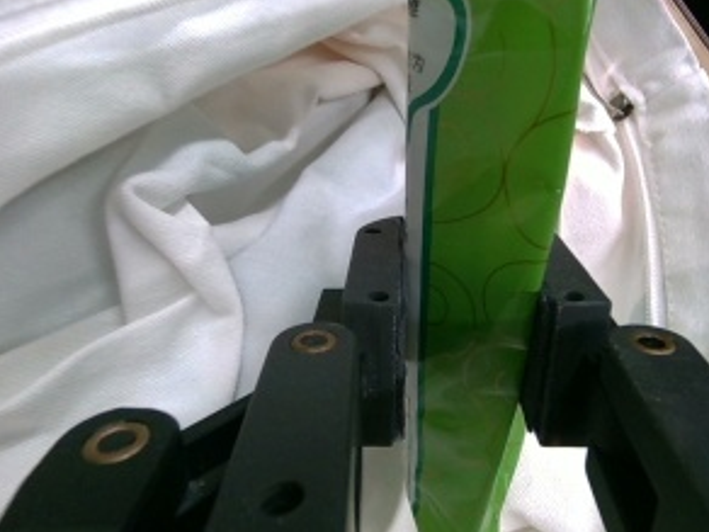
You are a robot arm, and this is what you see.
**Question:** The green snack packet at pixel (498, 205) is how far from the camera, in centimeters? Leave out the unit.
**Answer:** 7.8

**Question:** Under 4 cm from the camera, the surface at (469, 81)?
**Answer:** no

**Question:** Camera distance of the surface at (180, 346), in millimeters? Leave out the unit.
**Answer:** 149

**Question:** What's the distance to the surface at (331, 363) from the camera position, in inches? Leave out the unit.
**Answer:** 2.9

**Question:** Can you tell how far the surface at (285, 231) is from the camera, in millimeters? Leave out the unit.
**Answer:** 170

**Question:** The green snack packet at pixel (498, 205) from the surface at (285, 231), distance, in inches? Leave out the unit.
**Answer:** 4.0

